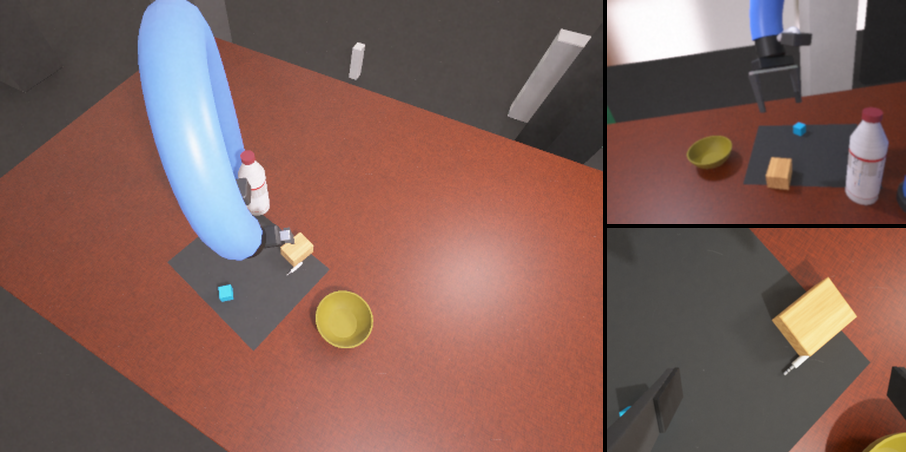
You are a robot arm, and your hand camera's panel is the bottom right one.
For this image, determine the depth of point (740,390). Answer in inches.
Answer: About 10.8 in.
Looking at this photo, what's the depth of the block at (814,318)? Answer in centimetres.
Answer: Estimated at 25.1 cm.
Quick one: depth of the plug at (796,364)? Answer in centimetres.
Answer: Estimated at 27.6 cm.
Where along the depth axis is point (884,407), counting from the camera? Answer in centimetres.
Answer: Close to 29.7 cm.
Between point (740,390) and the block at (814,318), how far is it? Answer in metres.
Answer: About 0.102 m, straight-line.
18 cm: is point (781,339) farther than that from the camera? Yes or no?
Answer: yes
